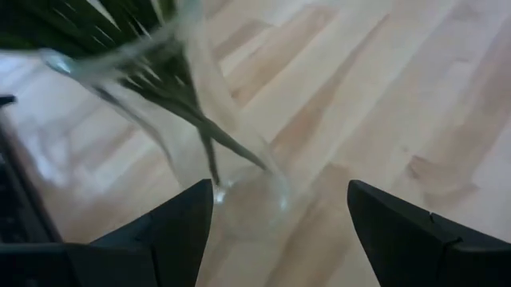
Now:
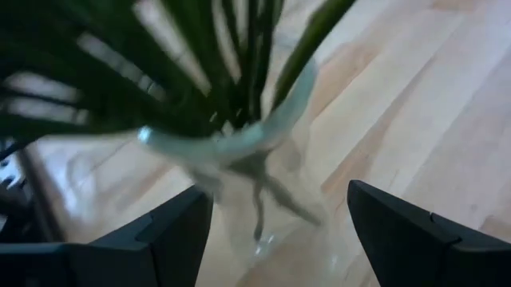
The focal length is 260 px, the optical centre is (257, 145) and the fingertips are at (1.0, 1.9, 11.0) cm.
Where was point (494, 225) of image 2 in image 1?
[418, 162]
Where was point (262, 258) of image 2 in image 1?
[222, 204]
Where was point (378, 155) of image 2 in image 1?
[329, 107]
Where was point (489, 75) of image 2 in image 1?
[427, 39]
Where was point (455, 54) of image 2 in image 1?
[404, 15]
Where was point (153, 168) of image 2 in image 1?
[122, 129]
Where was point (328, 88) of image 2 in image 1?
[289, 46]
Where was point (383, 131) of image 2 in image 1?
[336, 85]
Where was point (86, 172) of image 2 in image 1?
[57, 137]
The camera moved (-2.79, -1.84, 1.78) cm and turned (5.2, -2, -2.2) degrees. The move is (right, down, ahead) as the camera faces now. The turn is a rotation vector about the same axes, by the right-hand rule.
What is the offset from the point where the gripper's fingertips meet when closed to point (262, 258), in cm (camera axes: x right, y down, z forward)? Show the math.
Match in image 1: (222, 204)
Lens distortion: small
With the camera's turn undone = (222, 204) rotated by (-5.2, 2, 2.2) degrees = (228, 228)
Disparity in x = 228 - 262 = -34 px
Pixels from centre = 228 - 257 = -29 px
Depth = (focal length · move right - pixels from centre · move ahead) / disparity = (260 · (-2.79) - (-29) · 1.78) / (-34) = (-725.4 - (-51.62)) / (-34) = -673.78 / (-34) = 19.8 cm
Right of the camera = (x - centre x) · depth / focal length = (262 - 257) · 19.8 / 260 = 0.4 cm
Down from the camera = (y - centre y) · depth / focal length = (258 - 145) · 19.8 / 260 = 8.6 cm
From the fingertips = (right, down, depth) - fingertips = (0.4, 8.6, 19.8) - (1.0, 1.9, 11.0) = (-0.6, 6.7, 8.8) cm
If I closed now, would that point be between the fingertips? no
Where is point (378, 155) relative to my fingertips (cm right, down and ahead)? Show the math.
Match in image 1: (329, 107)
Lens distortion: small
With the camera's turn undone = (329, 107) rotated by (-5.2, 2, 2.2) degrees = (339, 134)
Disparity in x = 339 - 378 = -39 px
Pixels from centre = 339 - 257 = 82 px
Depth = (focal length · move right - pixels from centre · move ahead) / disparity = (260 · (-2.79) - 82 · 1.78) / (-39) = (-725.4 - 145.96) / (-39) = -871.36 / (-39) = 22.3 cm
Right of the camera = (x - centre x) · depth / focal length = (378 - 257) · 22.3 / 260 = 10.4 cm
Down from the camera = (y - centre y) · depth / focal length = (155 - 145) · 22.3 / 260 = 0.9 cm
From the fingertips = (right, down, depth) - fingertips = (10.4, 0.9, 22.3) - (1.0, 1.9, 11.0) = (9.4, -1.0, 11.3) cm
If I closed now, would that point be between the fingertips? no
